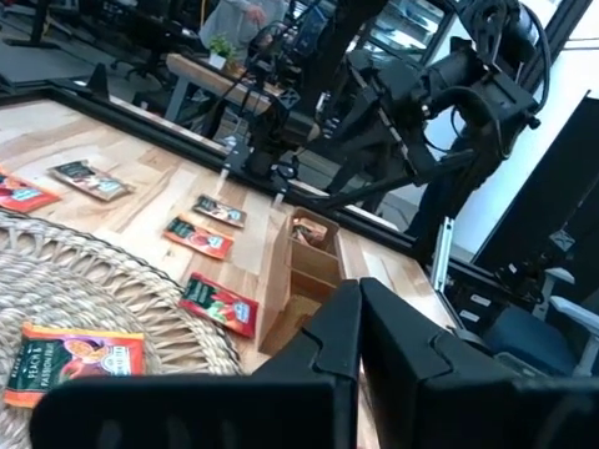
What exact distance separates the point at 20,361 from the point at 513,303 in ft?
2.91

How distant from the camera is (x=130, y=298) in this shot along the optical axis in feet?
1.14

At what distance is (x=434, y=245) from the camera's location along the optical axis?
798 millimetres

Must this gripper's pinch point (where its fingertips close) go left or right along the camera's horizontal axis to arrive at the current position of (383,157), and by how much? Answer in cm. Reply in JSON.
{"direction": "right", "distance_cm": 9.0}

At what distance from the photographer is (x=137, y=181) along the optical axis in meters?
0.57

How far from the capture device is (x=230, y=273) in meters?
0.46

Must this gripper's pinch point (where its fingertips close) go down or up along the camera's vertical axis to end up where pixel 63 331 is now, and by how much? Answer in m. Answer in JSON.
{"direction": "down", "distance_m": 0.053}

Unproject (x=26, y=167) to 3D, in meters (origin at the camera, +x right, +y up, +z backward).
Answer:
(-0.306, 0.064, -0.471)

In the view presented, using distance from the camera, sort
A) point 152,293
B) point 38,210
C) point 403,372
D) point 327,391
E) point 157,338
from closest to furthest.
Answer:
point 327,391, point 403,372, point 157,338, point 152,293, point 38,210

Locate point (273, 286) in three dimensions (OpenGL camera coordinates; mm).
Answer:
(-26, -65, -425)

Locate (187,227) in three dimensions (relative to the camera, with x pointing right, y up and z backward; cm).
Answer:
(-13.7, -0.4, -50.9)

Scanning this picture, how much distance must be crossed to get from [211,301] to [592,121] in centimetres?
242.4

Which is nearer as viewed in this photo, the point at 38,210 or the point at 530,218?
the point at 38,210

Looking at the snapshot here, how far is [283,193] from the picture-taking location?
2.443 ft

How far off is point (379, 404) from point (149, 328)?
0.29 metres

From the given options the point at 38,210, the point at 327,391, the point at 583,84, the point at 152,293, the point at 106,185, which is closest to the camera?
the point at 327,391

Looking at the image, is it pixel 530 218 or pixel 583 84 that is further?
pixel 583 84

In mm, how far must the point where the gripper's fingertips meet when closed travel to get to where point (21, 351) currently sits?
245

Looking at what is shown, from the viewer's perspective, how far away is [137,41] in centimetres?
338.5

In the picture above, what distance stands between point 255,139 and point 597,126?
2104 mm

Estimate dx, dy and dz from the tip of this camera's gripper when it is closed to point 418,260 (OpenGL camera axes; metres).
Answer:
(0.225, -0.052, -0.696)

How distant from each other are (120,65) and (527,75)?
3.50 meters

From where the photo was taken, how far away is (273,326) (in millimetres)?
369

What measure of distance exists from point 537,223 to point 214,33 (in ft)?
6.10

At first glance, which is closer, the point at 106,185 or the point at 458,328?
the point at 106,185

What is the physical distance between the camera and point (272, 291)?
0.42 m

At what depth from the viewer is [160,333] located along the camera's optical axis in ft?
1.07
